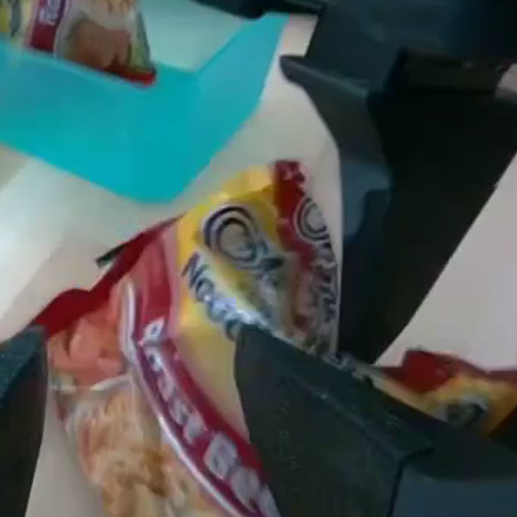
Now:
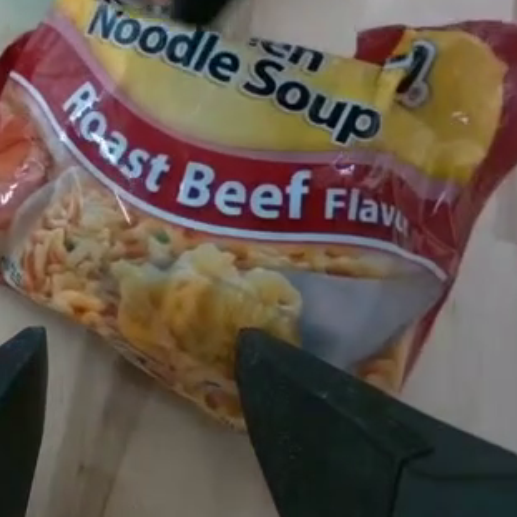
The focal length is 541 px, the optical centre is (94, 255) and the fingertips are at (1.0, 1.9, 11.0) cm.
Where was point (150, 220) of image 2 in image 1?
[178, 464]
